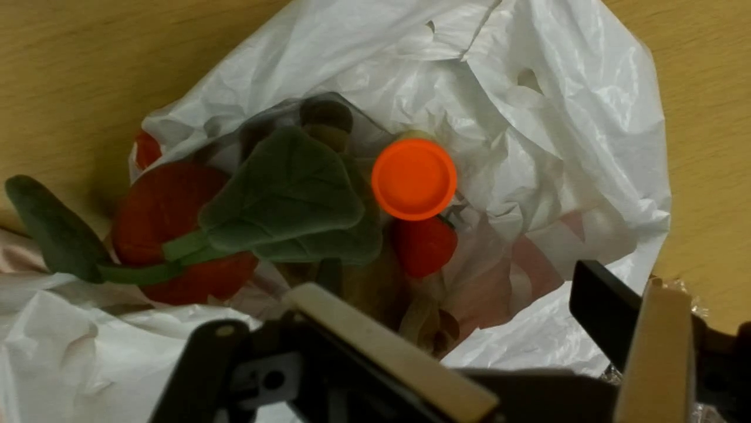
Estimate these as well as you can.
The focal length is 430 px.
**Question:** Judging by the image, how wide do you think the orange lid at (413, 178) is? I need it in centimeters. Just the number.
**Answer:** 5.0

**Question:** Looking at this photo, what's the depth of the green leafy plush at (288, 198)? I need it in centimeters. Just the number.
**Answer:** 21.3

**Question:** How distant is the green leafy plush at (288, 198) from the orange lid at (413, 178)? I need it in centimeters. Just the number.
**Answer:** 8.2

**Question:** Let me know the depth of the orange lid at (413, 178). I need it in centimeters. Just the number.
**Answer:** 25.9

